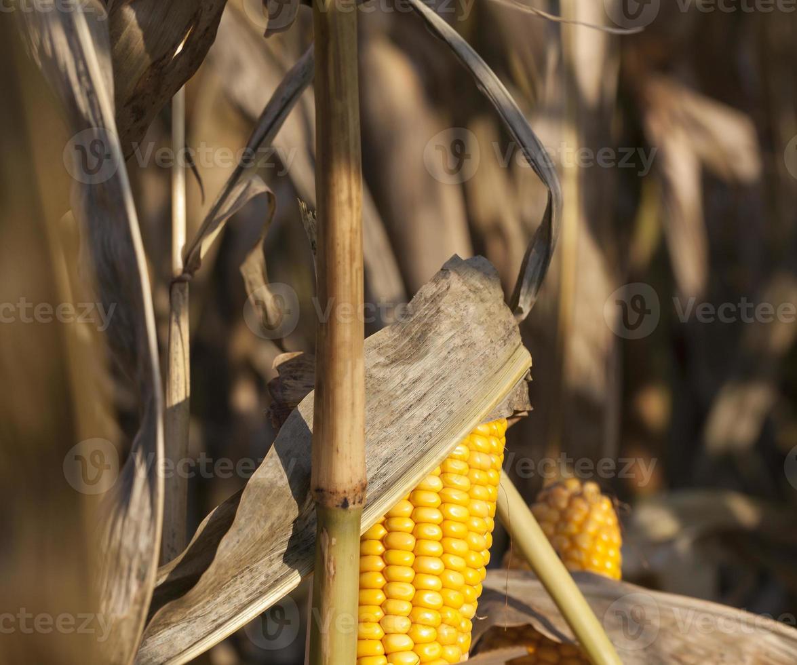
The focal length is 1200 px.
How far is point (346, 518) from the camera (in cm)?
39.4
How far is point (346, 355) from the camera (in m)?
0.385
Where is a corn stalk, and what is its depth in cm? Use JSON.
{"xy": [176, 355], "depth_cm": 50.3}
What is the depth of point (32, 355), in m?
0.290
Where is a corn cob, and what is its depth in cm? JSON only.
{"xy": [431, 560], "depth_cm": 42.8}
